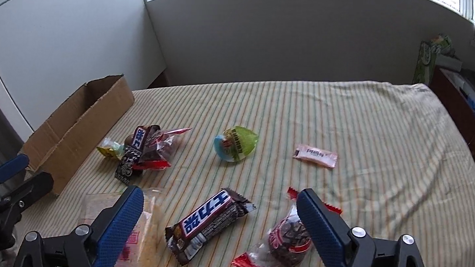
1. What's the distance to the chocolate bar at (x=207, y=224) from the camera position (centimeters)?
15.9 centimeters
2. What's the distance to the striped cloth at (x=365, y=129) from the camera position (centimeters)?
21.2 centimeters
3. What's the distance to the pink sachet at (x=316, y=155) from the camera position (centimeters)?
20.3 centimeters
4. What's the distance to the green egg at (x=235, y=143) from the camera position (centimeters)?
22.8 centimeters
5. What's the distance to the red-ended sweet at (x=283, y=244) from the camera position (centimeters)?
12.3 centimeters
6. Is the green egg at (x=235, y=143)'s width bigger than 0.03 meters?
yes
